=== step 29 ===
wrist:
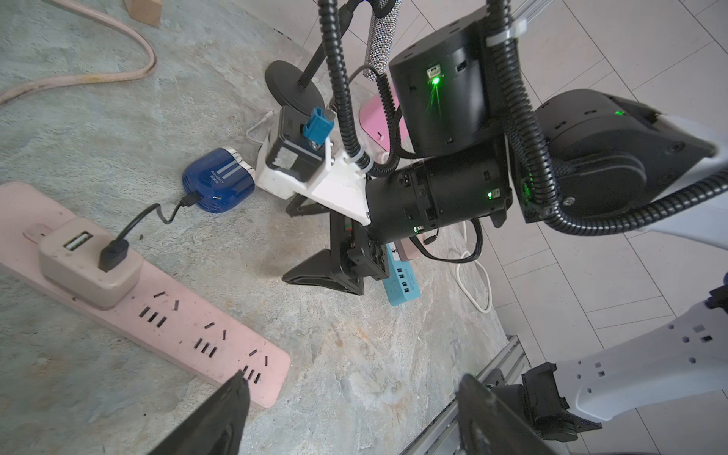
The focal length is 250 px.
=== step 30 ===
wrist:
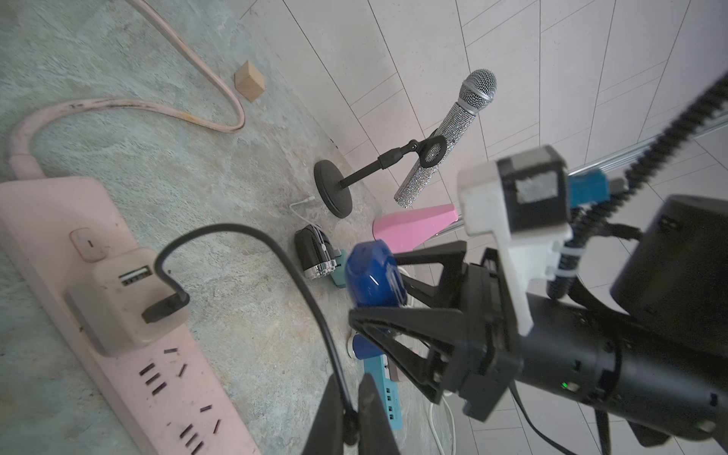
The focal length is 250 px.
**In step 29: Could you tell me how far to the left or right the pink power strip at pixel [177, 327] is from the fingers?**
14 cm left

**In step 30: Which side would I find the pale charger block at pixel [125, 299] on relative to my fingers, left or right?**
Left

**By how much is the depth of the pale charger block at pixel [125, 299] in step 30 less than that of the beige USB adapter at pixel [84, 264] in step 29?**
2 cm

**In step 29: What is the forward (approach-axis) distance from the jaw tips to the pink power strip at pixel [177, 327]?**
9 cm

